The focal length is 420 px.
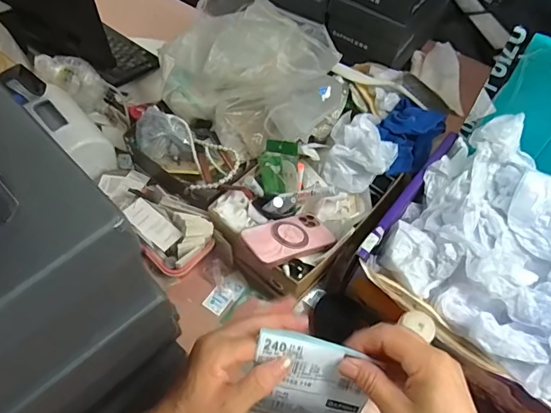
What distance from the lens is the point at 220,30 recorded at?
753 mm

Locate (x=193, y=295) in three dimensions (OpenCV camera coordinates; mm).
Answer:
(-138, 149, 700)

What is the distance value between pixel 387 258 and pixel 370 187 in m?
0.195

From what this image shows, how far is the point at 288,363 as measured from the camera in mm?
341

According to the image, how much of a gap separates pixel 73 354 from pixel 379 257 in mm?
434

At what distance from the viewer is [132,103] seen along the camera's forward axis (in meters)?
0.881

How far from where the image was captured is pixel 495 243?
0.614m

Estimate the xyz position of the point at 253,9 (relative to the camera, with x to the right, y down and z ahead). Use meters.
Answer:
(-0.040, -0.352, 0.755)

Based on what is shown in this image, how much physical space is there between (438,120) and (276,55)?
28.8 centimetres

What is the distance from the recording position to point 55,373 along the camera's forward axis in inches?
10.35

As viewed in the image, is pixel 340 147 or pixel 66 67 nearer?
pixel 340 147

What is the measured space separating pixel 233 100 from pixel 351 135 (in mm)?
199

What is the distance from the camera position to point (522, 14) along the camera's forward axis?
2.007m

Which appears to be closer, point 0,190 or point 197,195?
point 0,190

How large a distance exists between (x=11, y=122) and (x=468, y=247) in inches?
19.63

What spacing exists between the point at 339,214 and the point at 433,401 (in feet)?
1.414

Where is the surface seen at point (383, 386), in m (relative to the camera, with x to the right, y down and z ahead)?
(0.079, 0.133, 0.313)

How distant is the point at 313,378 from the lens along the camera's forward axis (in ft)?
1.144

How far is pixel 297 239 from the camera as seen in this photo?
628mm

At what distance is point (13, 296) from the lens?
0.650ft

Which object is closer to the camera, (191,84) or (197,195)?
(197,195)

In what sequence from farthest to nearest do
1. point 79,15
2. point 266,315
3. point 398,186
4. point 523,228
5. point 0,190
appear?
point 79,15
point 398,186
point 523,228
point 266,315
point 0,190

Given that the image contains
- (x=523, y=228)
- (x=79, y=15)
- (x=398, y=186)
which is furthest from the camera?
(x=79, y=15)
